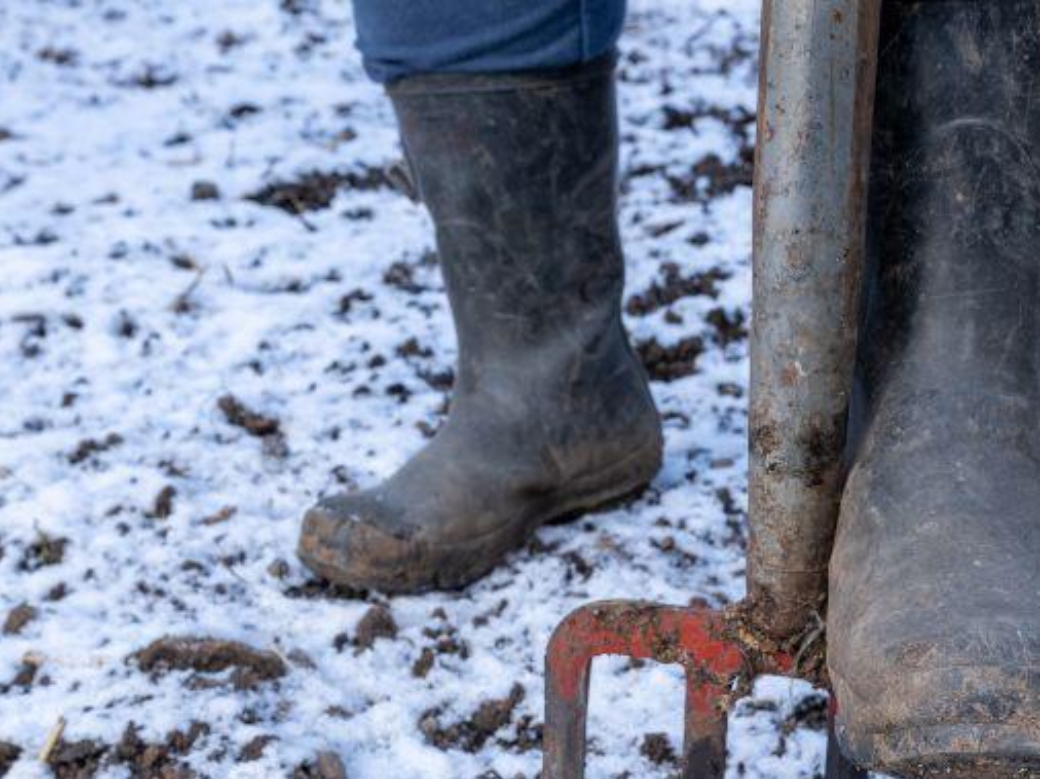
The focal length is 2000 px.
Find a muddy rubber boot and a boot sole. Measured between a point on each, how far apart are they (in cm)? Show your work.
Muddy rubber boot: pixel (508, 336), depth ≈ 114.6 cm
Boot sole: pixel (479, 549), depth ≈ 115.7 cm
Offset in the image plane ≈ 12.4 cm
Depth offset = 115.7 - 114.6 = 1.1 cm
Total distance = √(offset in the image plane² + depth offset²) = √(12.4² + 1.1²) = 12.4 cm
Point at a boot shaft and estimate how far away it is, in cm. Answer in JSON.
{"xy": [521, 216], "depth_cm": 109.5}
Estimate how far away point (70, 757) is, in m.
1.02
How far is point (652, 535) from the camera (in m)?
1.21
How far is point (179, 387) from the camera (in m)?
1.35
